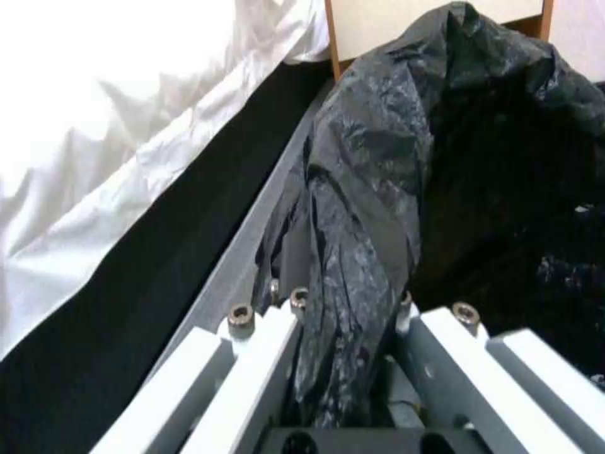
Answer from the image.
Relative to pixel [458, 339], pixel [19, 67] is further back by 11.3 cm.
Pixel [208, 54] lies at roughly 35.0 cm from the camera.
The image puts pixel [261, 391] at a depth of 6.9 cm.
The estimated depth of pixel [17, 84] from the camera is 18.9 cm.
